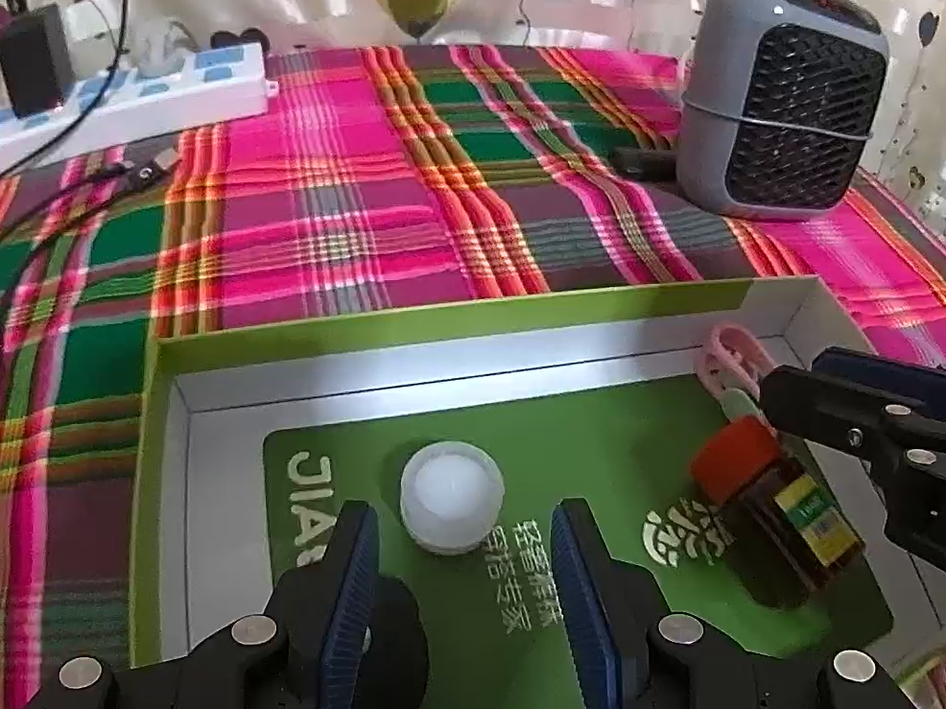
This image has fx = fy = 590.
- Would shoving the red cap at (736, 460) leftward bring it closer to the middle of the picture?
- Yes.
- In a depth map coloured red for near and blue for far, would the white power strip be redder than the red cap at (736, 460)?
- No.
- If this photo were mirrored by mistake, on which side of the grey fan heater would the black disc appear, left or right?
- Right.
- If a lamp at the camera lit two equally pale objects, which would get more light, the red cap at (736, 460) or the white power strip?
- The red cap.
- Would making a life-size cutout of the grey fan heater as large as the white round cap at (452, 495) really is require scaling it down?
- Yes.
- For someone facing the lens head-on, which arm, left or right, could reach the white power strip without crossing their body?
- Right.
